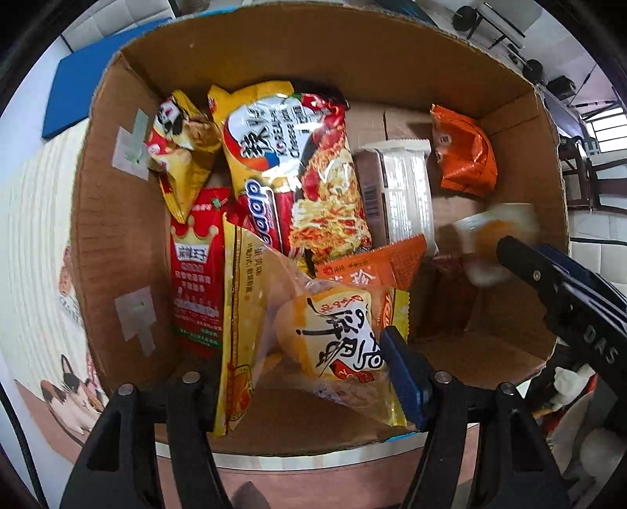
How much further from the lens than the surface at [294, 337] is the red crown packet at [196, 270]?
[1] 3.3 cm
[2] 6.6 cm

[2] 6.6 cm

distance camera the cardboard box at [118, 219]
[1] 11.3 cm
[2] 5.3 cm

[1] 11.3 cm

What's the camera's distance to the orange sachet at [376, 266]?
[1] 31.0 cm
[2] 129.5 cm
[3] 15.2 cm
[4] 63.3 cm

[3] 15.2 cm

At what distance from the camera does the surface at [316, 210] appear?
[1] 15.5 cm
[2] 53.2 cm
[3] 98.5 cm
[4] 28.7 cm

[1] 15.5 cm

